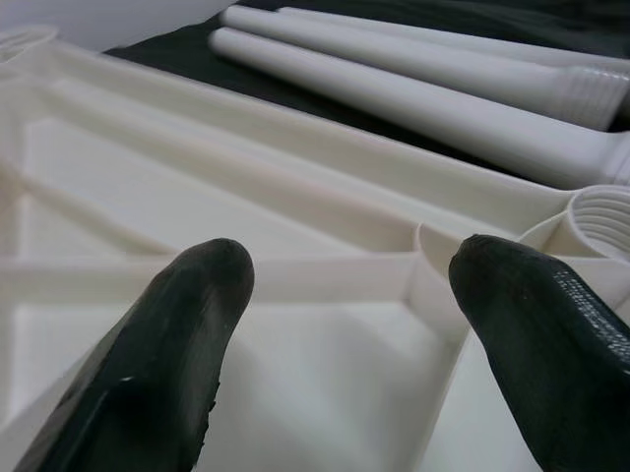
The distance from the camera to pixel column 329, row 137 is 0.22 meters.
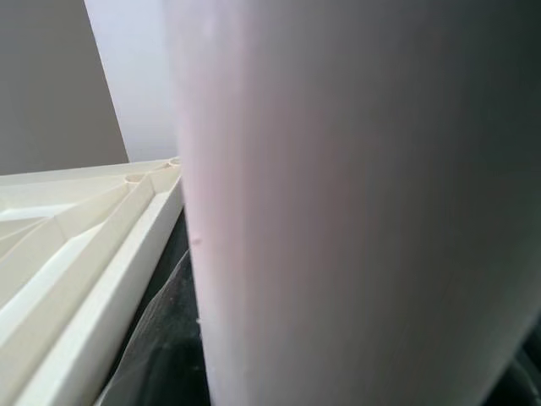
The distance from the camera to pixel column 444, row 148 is 0.04 meters.
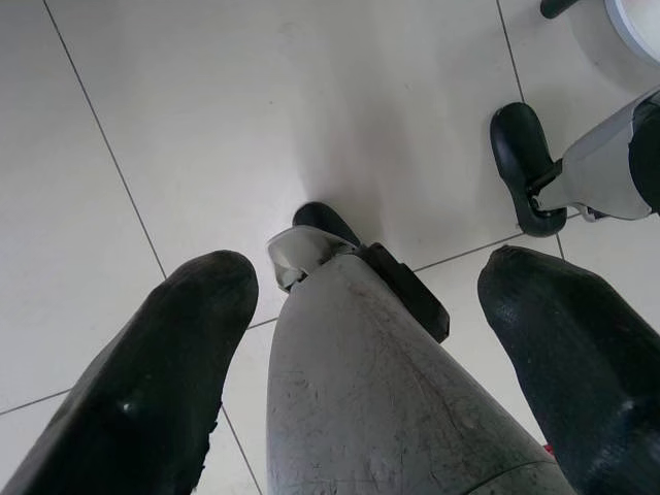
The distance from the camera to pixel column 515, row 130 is 0.57 meters.
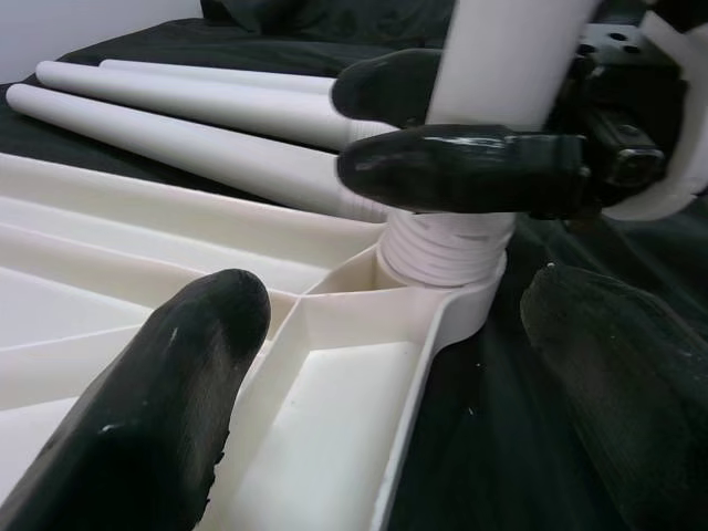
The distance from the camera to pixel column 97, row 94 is 0.34 meters.
